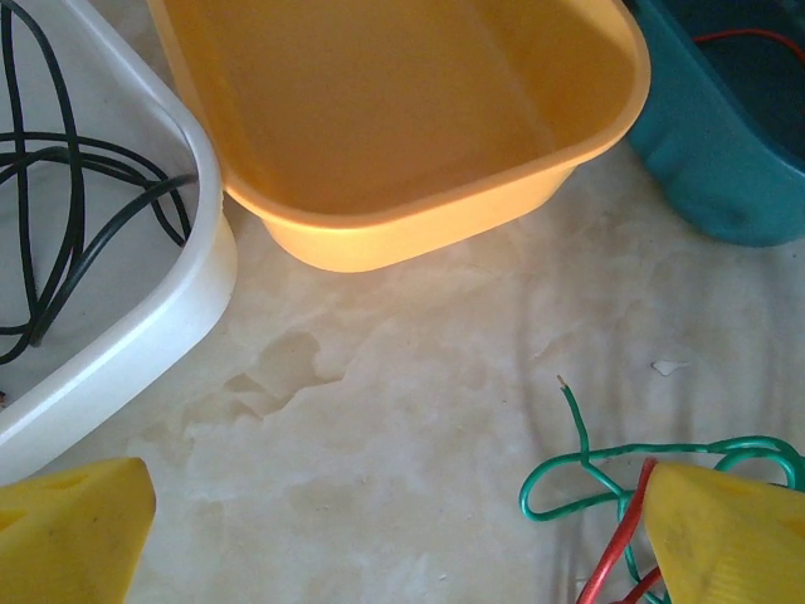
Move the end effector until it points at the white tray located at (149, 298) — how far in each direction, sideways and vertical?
Left 68 mm; up 14 mm.
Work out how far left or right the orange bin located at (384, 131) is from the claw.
Left 7 mm.
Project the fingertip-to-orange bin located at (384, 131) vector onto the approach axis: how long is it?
179 mm.
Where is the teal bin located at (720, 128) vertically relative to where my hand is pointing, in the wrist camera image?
Up 51 mm.
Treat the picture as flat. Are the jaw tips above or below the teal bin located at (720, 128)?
Below.
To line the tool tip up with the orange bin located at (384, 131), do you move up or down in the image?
Up.
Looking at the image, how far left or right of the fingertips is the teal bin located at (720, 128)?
Right 118 mm.
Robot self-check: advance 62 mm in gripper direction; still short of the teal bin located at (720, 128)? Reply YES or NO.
YES.
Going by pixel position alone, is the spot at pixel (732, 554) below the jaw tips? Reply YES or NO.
YES.
